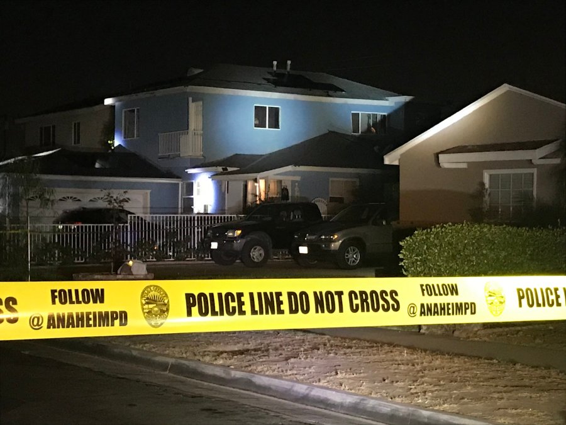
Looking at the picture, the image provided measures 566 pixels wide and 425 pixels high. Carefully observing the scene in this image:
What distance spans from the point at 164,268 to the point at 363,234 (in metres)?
5.49

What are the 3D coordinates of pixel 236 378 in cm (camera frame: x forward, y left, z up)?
(998, 53, -189)

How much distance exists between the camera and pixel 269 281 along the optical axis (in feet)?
28.1

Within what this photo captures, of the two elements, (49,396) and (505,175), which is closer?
(49,396)

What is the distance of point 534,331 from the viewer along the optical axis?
1282 centimetres

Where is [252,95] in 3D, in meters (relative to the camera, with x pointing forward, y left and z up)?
(33.66, 1.17, 4.50)

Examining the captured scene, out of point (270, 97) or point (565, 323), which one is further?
point (270, 97)

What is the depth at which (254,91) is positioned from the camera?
110 feet

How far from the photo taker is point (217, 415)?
27.6 feet

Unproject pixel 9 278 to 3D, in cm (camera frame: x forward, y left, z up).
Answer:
(2023, 633, -153)

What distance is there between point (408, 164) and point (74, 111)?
21708mm

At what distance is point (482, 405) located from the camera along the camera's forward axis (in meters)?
8.30

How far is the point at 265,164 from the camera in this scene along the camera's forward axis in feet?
105

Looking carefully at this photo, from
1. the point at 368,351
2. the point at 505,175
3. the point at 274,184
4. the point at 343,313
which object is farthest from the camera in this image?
the point at 274,184

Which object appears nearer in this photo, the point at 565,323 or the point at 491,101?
the point at 565,323

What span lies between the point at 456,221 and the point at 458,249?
8.50 metres

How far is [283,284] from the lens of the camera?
28.1 feet

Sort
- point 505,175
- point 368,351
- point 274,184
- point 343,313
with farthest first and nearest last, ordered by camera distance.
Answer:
point 274,184 → point 505,175 → point 368,351 → point 343,313

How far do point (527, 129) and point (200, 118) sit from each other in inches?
604

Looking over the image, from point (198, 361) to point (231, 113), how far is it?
23.4 meters

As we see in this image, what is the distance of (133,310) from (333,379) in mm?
2590

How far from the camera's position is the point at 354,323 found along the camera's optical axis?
876 centimetres

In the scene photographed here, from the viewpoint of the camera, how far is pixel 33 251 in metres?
22.8
